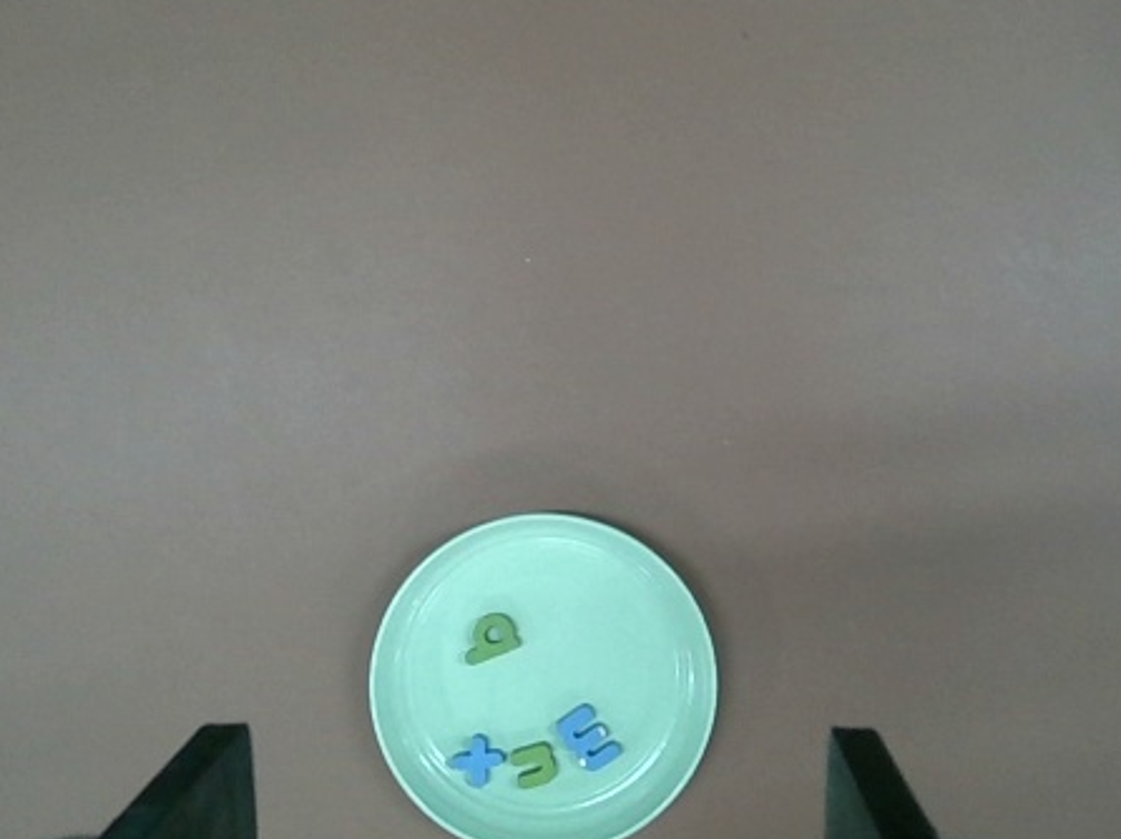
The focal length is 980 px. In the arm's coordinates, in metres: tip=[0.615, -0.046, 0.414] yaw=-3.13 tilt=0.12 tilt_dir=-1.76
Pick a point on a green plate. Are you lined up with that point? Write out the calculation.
Green plate: pixel (609, 606)
Spot straight below the gripper: (569, 542)
Offset right in the image ≈ 0.024 m
Offset up in the image ≈ -0.039 m
Image right, in the arm's axes = (cos(yaw), sin(yaw)) = (cos(-3.13), sin(-3.13)) = (-1.000, -0.012)
Image up, in the arm's axes = (-sin(yaw), cos(yaw)) = (0.012, -1.000)
Move = offset right × image right + offset up × image up = 0.024 × (-1.000, -0.012) + (-0.039) × (0.012, -1.000) = (-0.024, 0.039) m
New position = tip + move = (0.615, -0.046) + (-0.024, 0.039) = (0.591, -0.007) m
Length of the move = √((-0.024)² + 0.039²) = 0.046 m
Lined up (within 0.02 m)? 0.046 ≥ 0.02, so no
